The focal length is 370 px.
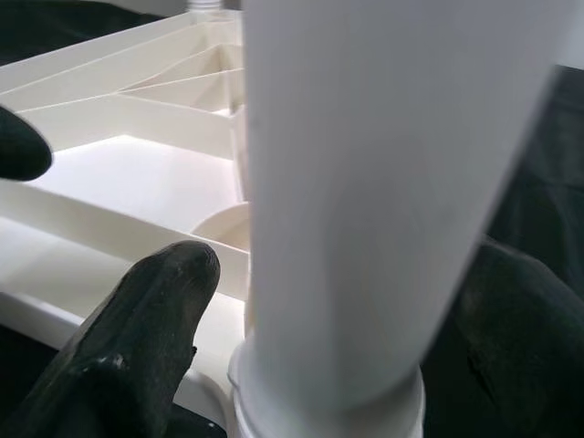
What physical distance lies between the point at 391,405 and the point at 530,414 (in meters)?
0.023

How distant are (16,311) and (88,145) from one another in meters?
0.150

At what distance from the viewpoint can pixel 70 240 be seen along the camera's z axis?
0.178 meters

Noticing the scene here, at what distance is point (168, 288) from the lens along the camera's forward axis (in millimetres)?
71

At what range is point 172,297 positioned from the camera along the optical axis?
0.071 metres

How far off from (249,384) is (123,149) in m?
0.217

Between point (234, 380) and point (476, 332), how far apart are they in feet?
0.185

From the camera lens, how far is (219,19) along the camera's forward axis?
1.454 ft

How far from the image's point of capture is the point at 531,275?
0.067 m

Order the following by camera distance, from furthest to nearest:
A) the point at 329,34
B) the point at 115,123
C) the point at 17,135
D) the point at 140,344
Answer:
the point at 115,123 > the point at 17,135 > the point at 140,344 > the point at 329,34

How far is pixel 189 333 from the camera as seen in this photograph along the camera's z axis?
7.3cm

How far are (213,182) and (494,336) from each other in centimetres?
18.5

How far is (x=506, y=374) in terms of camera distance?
0.070m

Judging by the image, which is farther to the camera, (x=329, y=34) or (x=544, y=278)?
(x=544, y=278)

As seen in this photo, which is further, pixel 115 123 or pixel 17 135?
pixel 115 123

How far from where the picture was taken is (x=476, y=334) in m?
0.069

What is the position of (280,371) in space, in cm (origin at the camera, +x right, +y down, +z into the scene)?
(-0.2, 2.8, 6.6)

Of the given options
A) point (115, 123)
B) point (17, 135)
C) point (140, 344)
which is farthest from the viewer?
point (115, 123)

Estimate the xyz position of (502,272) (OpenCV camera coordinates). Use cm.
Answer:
(3.7, 1.0, 6.6)

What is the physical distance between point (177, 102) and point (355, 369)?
278mm

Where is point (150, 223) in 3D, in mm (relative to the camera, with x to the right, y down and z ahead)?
(-59, 4, 153)

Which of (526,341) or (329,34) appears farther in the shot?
(526,341)

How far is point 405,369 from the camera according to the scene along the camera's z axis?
0.066 meters
